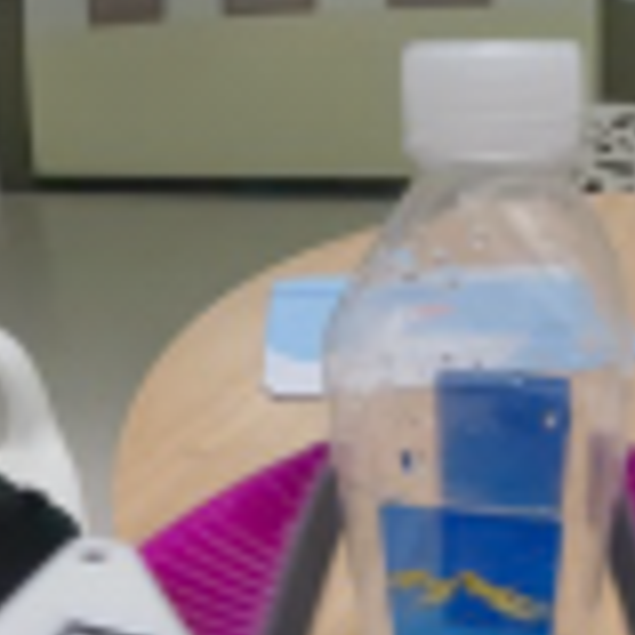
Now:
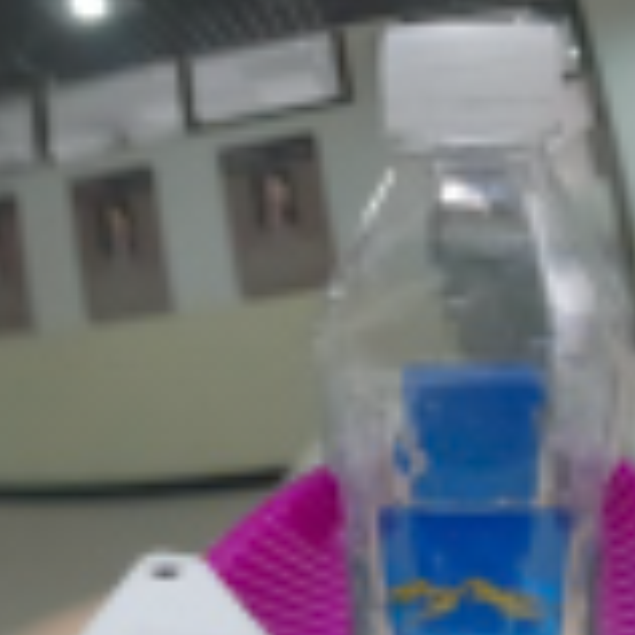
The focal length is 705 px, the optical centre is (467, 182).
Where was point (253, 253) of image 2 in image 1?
out of view
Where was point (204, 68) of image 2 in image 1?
out of view
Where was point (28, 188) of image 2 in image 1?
out of view
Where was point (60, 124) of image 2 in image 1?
out of view
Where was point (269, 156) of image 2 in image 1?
out of view
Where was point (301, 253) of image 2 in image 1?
out of view
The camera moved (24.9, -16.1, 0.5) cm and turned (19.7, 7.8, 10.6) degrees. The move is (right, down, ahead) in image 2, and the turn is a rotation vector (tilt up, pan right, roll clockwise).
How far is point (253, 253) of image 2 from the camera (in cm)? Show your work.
Same point in image 1: out of view, so can't triangulate
Depth by eye ≈ 393.7 cm
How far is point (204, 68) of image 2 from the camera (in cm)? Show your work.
Same point in image 1: out of view, so can't triangulate
Depth by eye ≈ 402.4 cm
